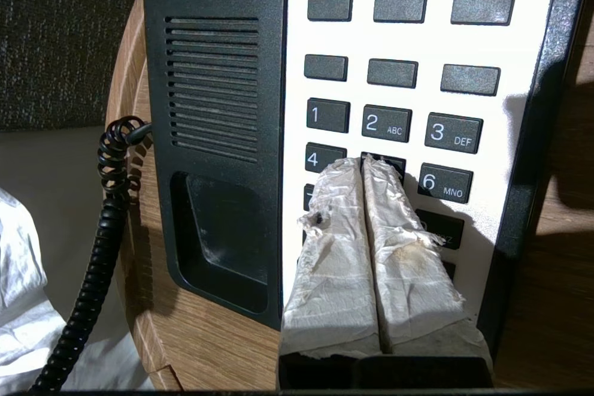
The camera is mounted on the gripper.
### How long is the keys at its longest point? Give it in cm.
1.5 cm

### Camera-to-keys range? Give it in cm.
11.6 cm

